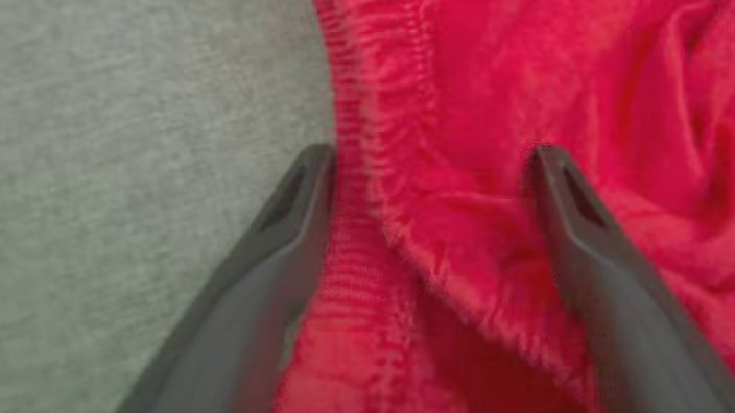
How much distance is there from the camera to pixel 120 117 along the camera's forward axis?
3.96 inches

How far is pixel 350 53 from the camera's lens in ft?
0.286

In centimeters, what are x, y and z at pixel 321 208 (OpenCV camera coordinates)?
(-0.8, 0.0, 9.0)

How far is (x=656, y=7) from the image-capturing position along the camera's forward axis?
0.326 feet

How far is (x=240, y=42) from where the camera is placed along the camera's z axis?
0.334ft

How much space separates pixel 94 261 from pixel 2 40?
47mm

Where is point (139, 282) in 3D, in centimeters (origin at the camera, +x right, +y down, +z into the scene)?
(-3.9, 1.2, 9.7)

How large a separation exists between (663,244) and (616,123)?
0.026m

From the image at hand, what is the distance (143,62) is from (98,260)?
0.037m

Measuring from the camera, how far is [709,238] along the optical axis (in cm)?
9.0

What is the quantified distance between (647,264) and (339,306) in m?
0.050

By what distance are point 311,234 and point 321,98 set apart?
29 mm

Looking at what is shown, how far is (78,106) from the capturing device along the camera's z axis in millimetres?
101

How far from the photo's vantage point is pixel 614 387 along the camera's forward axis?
0.067 metres

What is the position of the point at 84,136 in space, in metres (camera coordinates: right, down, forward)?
(-0.051, -0.013, 0.100)

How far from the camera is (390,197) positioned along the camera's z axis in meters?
0.090

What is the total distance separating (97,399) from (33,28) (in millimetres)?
69

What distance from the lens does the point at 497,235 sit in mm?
95
